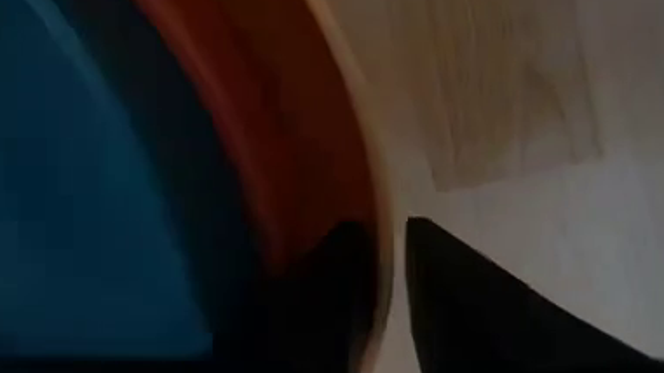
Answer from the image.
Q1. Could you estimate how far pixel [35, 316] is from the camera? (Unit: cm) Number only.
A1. 14.0

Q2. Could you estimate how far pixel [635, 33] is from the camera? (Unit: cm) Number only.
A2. 13.1

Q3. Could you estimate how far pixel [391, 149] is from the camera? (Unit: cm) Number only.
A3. 15.5

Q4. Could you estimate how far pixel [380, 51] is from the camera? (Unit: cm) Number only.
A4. 14.6

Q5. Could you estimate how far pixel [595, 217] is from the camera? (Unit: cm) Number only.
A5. 14.9

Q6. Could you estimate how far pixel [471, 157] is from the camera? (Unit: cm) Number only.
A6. 15.0

